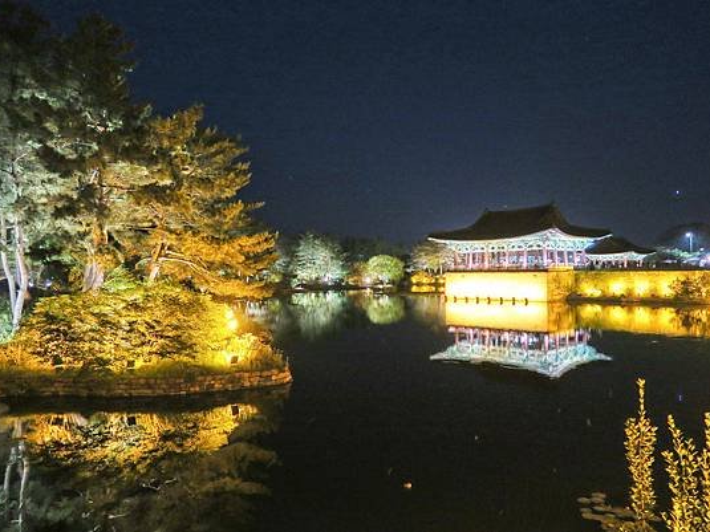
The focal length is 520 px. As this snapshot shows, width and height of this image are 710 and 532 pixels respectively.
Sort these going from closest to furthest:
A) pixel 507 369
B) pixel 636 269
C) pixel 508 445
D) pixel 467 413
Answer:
pixel 508 445 < pixel 467 413 < pixel 507 369 < pixel 636 269

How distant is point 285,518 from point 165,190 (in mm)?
9713

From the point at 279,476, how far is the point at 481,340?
15112 mm

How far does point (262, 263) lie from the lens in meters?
16.4

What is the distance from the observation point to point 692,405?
37.0ft

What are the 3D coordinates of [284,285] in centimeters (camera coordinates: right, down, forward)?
(-815, 232, 6024)

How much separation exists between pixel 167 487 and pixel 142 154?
8.90 meters

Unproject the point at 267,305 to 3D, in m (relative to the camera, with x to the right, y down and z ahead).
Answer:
(-6.71, 3.06, 39.84)

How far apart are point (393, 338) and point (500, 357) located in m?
5.54

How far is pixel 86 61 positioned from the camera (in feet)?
44.1

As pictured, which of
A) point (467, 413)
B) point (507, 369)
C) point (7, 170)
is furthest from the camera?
point (507, 369)

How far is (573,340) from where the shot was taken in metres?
20.8

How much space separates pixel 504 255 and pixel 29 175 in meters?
36.4

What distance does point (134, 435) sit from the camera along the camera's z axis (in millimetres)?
9443

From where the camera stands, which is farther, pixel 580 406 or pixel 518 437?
pixel 580 406

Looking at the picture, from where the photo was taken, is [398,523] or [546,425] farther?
[546,425]

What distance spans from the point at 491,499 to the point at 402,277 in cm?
5642

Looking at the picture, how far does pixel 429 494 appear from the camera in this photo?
7136mm

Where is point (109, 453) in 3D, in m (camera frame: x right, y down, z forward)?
(-4.04, 3.08, 8.60)

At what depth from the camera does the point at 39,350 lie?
12.4 meters

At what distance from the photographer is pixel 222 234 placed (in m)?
15.4

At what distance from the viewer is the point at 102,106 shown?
1369cm

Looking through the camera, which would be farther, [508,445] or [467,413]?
[467,413]
